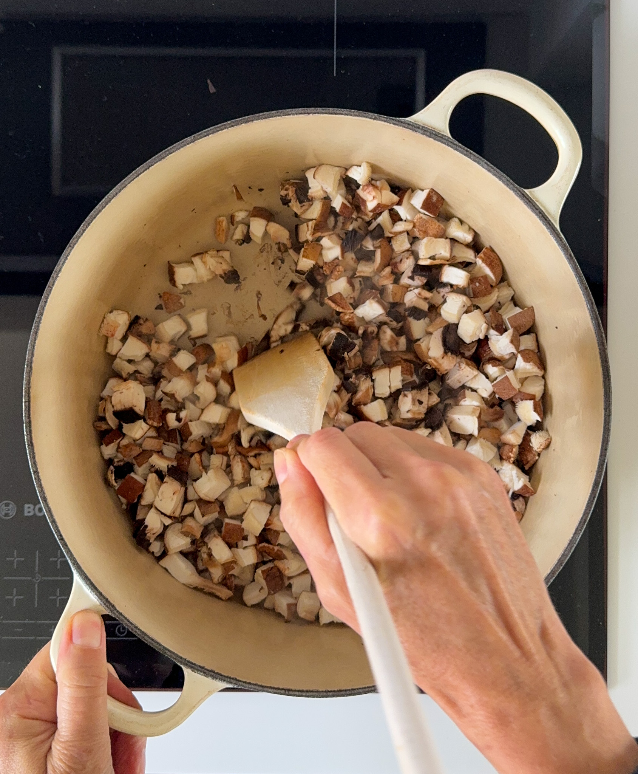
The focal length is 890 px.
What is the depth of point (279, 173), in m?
0.448
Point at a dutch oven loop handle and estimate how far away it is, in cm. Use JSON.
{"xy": [132, 714], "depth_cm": 37.2}
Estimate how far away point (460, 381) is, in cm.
44.9
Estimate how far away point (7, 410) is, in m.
0.430
